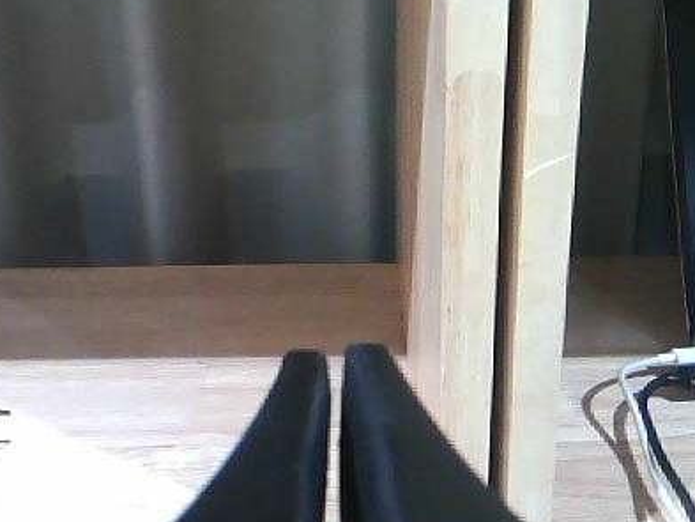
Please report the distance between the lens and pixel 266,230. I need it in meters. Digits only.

0.66

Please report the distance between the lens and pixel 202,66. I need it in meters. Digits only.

0.62

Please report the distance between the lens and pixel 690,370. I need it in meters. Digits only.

0.46

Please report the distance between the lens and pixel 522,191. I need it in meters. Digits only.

0.28

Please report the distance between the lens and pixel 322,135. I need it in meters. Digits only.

0.64

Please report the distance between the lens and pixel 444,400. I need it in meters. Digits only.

0.30

